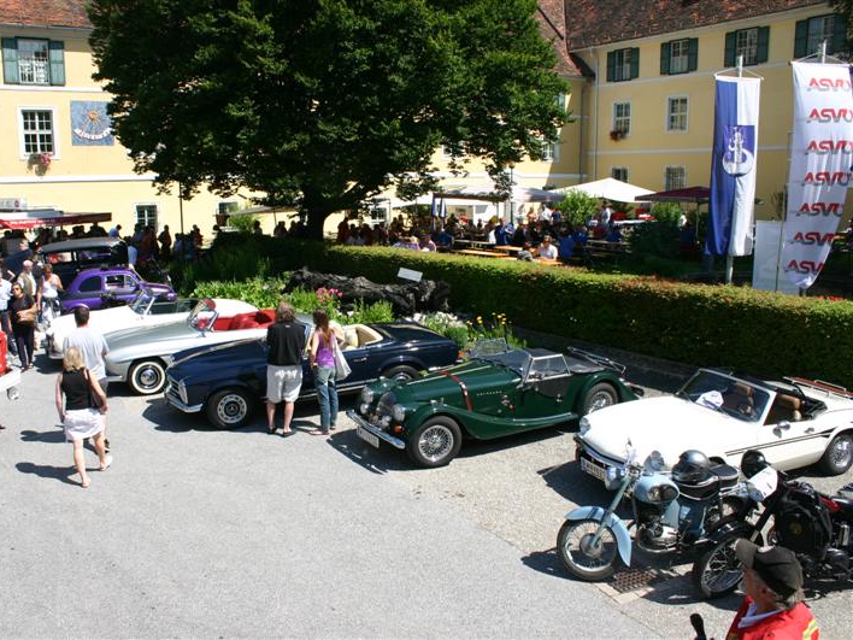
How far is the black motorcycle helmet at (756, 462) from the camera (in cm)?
656.6
